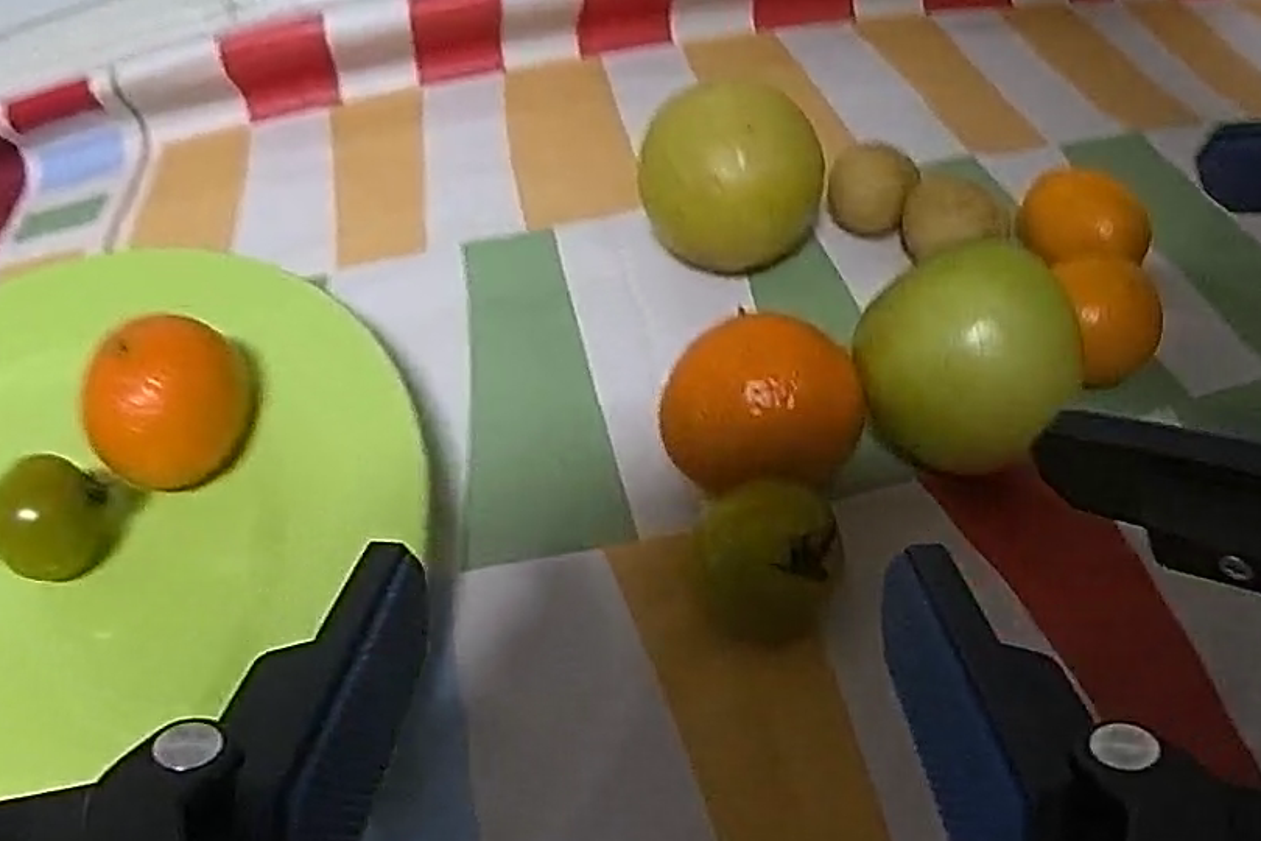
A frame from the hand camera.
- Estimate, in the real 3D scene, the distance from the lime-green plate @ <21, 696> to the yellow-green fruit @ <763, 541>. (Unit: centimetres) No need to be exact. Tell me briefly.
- Roughly 16 cm.
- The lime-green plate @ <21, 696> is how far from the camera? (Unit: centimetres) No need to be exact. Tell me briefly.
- Depth: 16 cm.
